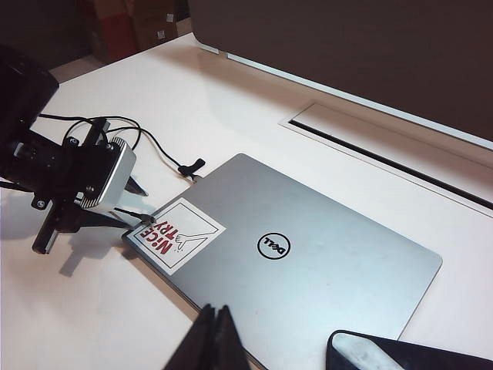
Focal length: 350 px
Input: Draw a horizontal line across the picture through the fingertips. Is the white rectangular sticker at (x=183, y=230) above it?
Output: yes
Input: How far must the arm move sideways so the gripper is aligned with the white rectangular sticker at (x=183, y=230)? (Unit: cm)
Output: left 8.4
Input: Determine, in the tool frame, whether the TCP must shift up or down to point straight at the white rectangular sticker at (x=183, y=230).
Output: down
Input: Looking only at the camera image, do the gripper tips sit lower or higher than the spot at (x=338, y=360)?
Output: higher
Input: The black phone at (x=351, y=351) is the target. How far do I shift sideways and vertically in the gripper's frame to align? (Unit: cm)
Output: right 10.1, down 22.7
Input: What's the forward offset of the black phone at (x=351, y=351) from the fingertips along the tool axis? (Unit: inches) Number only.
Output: 5.6
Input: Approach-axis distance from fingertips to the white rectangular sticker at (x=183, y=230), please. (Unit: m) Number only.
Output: 0.290
